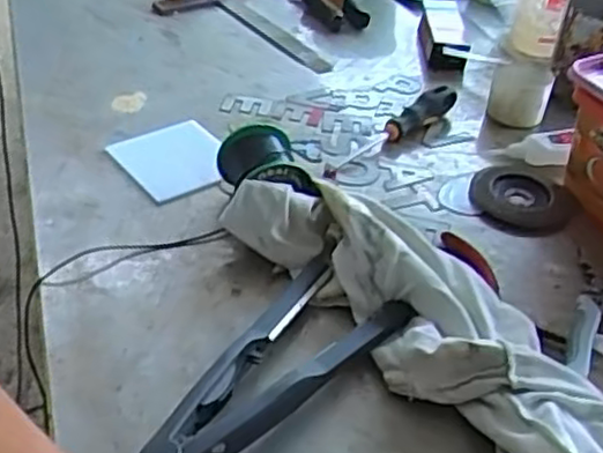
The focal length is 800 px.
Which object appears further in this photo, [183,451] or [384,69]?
[384,69]

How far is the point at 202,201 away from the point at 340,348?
0.22 meters

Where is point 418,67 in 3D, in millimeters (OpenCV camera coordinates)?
(147, -199, 987)

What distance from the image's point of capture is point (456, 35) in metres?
1.04

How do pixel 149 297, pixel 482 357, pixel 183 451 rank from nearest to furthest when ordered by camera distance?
pixel 183 451 → pixel 482 357 → pixel 149 297

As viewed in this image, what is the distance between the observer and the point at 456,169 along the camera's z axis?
815 millimetres

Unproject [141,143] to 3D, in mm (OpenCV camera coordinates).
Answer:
(-159, -82, 792)

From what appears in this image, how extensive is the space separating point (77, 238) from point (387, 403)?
0.30m

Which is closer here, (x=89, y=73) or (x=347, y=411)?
(x=347, y=411)

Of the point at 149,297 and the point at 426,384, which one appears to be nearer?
the point at 426,384

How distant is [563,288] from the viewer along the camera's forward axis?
68.4 cm

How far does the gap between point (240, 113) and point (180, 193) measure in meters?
0.17

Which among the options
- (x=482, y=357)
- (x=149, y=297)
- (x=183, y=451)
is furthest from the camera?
(x=149, y=297)

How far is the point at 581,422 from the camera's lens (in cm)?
53.8

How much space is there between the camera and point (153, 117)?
0.84 meters

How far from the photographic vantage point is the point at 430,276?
606 mm

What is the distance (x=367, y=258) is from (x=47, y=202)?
29.4cm

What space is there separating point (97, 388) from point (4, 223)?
1.48 m

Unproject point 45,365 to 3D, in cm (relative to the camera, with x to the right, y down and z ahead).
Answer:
(-18.0, 9.8, 57.2)

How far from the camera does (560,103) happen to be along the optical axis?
955 millimetres

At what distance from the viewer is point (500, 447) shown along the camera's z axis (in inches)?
20.47

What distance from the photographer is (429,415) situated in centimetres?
56.2

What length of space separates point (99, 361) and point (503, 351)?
28.2 cm
